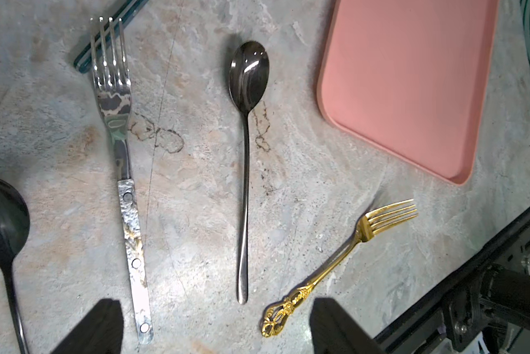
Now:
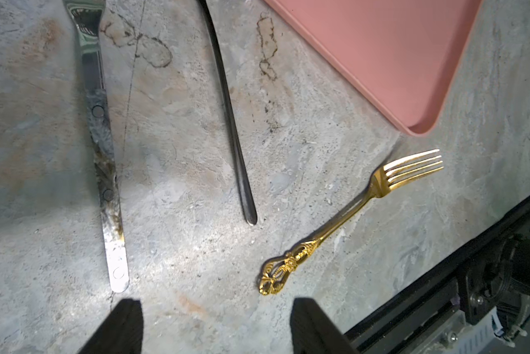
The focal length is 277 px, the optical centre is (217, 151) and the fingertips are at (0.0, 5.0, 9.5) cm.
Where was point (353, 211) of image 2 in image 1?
[342, 256]
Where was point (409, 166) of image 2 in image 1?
[388, 213]
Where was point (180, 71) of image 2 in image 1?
[191, 154]
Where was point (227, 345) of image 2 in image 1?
out of view
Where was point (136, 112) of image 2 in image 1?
[156, 191]
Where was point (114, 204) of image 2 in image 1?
[140, 270]
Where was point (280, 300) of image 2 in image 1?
[280, 340]
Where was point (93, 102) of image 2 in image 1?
[124, 190]
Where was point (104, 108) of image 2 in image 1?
[132, 193]
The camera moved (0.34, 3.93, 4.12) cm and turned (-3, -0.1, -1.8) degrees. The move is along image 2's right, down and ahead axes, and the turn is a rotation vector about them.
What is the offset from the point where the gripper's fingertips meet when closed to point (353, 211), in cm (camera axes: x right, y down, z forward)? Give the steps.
Same point in image 1: (342, 256)
Lens distortion: small, but non-square pixels can throw off triangulation
Depth ≈ 24.3 cm
Right of the camera ≈ 11.9 cm
Down from the camera ≈ 4.9 cm
From the fingertips = (right, down, depth) - fingertips = (11.9, 4.9, 24.3) - (0.0, 5.0, 9.5) = (11.9, -0.1, 14.8) cm
Would closing now pinch that exact spot? no
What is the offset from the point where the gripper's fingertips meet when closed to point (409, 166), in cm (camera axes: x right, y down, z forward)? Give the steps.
Same point in image 1: (388, 213)
Lens distortion: small, but non-square pixels can throw off triangulation
Depth ≈ 26.6 cm
Right of the camera = (x - centre x) * depth / focal length = (409 - 217) * 26.6 / 277 = 18.4 cm
Down from the camera = (y - centre y) * depth / focal length = (166 - 151) * 26.6 / 277 = 1.4 cm
From the fingertips = (right, down, depth) - fingertips = (18.4, 1.4, 26.6) - (0.0, 5.0, 9.5) = (18.4, -3.6, 17.1) cm
Would closing now pinch that exact spot? no
